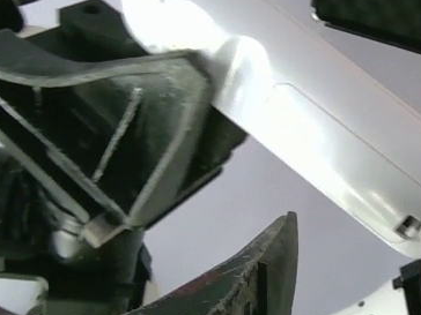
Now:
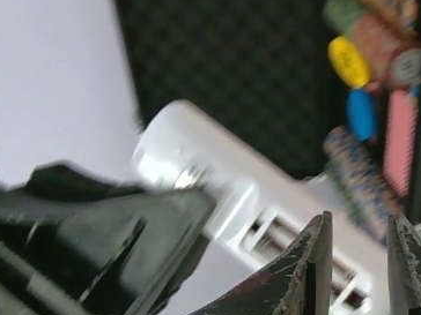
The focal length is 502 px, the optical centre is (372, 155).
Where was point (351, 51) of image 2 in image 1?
out of view
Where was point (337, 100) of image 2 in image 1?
out of view
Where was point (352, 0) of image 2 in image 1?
out of view
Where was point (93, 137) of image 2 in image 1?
out of view
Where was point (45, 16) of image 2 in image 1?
out of view
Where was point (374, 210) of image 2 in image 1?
out of view
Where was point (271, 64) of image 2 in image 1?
out of view
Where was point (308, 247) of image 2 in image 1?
on the gripper
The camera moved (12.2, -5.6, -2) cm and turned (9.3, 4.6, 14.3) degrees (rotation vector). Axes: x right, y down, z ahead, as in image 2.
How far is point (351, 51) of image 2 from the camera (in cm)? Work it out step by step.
Match in image 1: out of view, so can't triangulate
Depth by eye ≈ 44.8 cm
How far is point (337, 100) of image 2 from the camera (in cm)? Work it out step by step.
Match in image 1: out of view, so can't triangulate
Depth by eye ≈ 52.5 cm
